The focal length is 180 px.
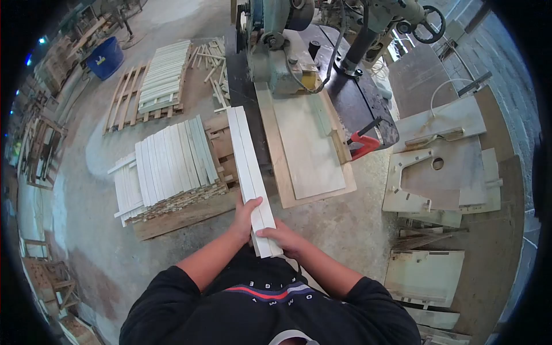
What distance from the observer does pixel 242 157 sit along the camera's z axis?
45.2cm

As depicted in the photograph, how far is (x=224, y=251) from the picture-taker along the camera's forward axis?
0.345 m

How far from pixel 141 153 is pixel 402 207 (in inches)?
76.70

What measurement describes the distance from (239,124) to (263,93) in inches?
7.97

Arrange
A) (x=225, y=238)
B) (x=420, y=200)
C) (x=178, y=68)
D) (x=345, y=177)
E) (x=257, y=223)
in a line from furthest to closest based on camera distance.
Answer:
(x=178, y=68) → (x=420, y=200) → (x=345, y=177) → (x=257, y=223) → (x=225, y=238)

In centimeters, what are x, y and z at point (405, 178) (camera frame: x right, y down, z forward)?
(117.9, 1.5, 128.2)

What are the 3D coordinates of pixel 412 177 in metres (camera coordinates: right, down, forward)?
(1.215, 0.003, 1.222)

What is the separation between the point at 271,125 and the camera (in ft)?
1.893

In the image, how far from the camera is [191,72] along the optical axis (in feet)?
4.719

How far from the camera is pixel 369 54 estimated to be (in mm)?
1585

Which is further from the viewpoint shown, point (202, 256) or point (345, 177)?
point (345, 177)

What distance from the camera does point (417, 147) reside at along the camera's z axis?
1.211m

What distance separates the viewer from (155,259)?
104.9 cm

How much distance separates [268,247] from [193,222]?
0.906 meters

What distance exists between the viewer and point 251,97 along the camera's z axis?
60.9 centimetres

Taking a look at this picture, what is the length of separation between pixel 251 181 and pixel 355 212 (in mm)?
1223

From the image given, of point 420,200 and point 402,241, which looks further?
point 402,241

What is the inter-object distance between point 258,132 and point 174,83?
1188 millimetres

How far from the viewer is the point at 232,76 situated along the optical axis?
62.6cm

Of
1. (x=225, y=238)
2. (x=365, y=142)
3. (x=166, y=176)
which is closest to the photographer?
(x=225, y=238)

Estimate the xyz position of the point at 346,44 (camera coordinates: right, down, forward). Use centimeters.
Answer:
(41.7, -77.6, 75.7)

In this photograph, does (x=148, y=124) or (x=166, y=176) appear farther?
(x=148, y=124)

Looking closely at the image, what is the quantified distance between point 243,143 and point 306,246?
30.6 centimetres
